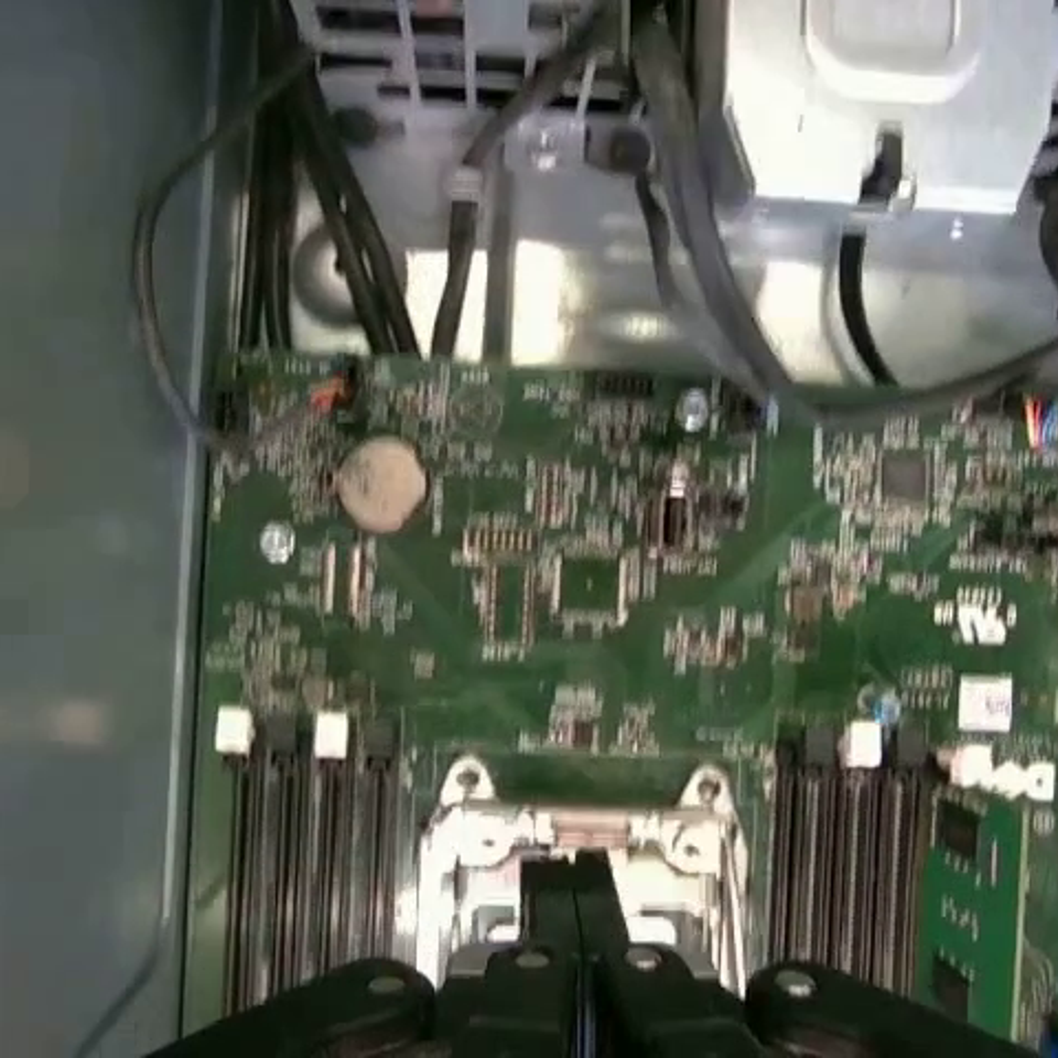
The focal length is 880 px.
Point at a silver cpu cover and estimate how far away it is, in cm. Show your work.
Position in the image: (834, 78)
Endpoints: (726, 108), (1050, 108)
Size in the image = 1050 − 726 = 324 px
True size ≈ 4.8 cm
Depth = focal length × true size ÷ size in the image = 880 × 4.8 ÷ 324 = 13.0 cm
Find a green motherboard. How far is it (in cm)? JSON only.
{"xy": [871, 693], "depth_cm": 20.6}
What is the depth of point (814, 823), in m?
0.20
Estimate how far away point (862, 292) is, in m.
0.22
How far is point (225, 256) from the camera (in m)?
0.21
